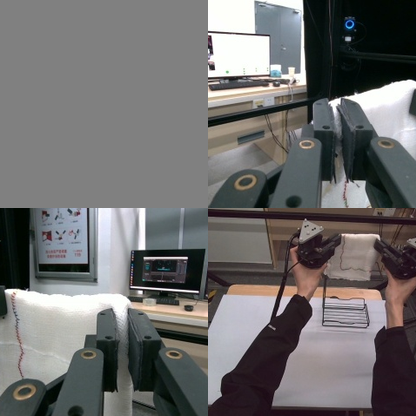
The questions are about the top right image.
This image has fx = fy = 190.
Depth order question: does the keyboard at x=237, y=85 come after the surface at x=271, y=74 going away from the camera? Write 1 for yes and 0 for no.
0
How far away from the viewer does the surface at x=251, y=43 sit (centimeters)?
157.5
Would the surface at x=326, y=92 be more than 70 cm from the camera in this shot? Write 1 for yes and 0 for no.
1
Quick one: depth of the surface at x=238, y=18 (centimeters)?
311.8
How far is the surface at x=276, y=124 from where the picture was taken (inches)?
61.7
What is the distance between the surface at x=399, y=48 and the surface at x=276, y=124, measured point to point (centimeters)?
105.3
